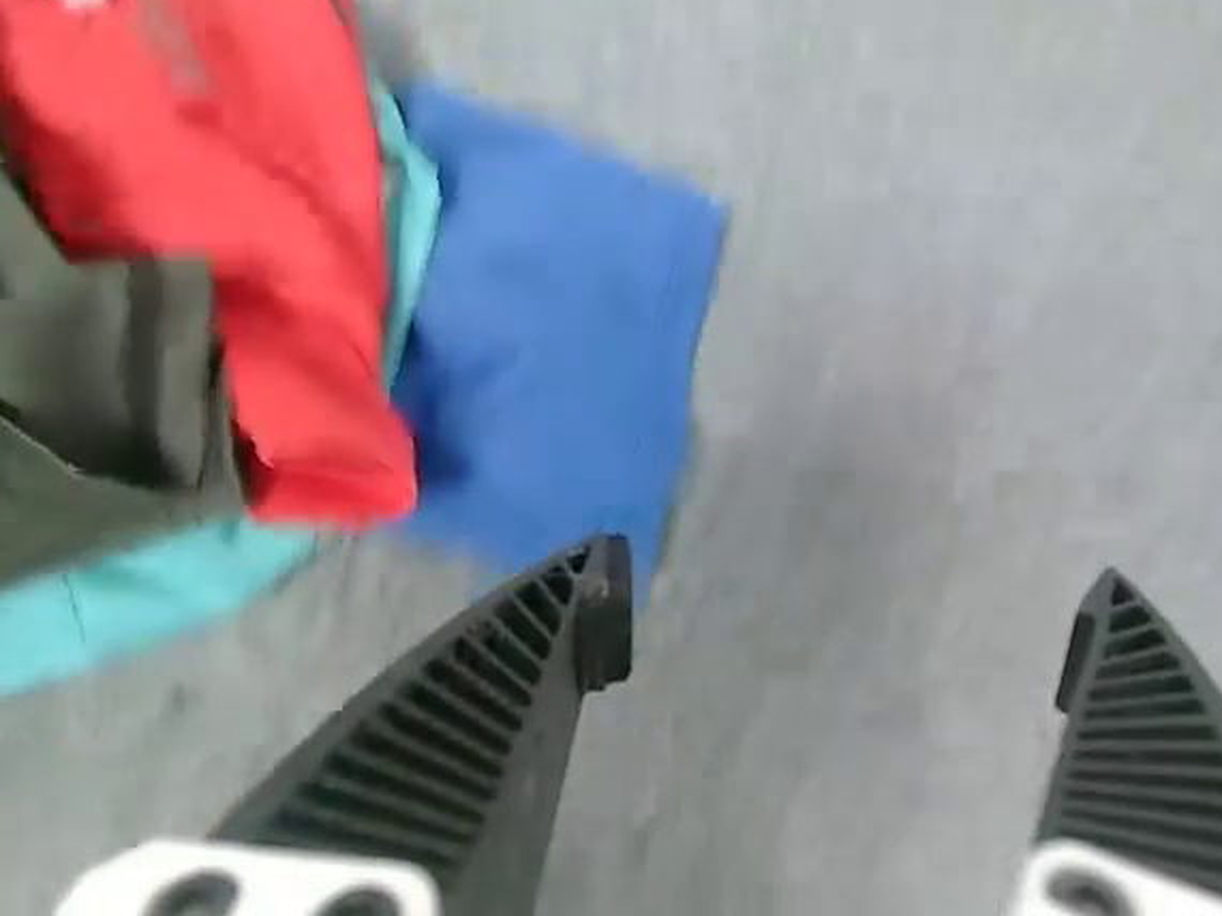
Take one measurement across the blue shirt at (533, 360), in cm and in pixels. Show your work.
True size ≈ 16.0 cm
Edge pixels: (500, 569), (569, 136)
Size in pixels = √((569 - 500)² + (569 - 136)²) = 438 px
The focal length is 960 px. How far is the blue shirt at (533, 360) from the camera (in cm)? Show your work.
Distance = focal length · true size / size in pixels = 960 · 16.0 / 438 = 35.1 cm
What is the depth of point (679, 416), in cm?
33.6
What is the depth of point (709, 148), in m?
0.371
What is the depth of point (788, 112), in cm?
38.8
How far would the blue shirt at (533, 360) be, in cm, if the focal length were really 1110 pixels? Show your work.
Distance = focal length · true size / size in pixels = 1110 · 16.0 / 438 = 40.5 cm
